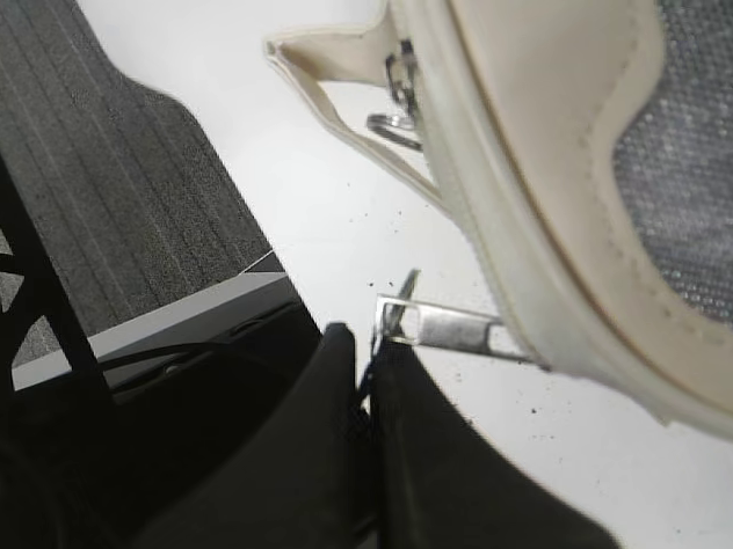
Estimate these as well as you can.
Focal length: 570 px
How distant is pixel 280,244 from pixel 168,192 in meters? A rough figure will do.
1.38 meters.

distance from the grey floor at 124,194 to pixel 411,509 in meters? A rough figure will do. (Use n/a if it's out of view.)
1.66 meters.

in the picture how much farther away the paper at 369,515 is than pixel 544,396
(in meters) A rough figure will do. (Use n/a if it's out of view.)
n/a

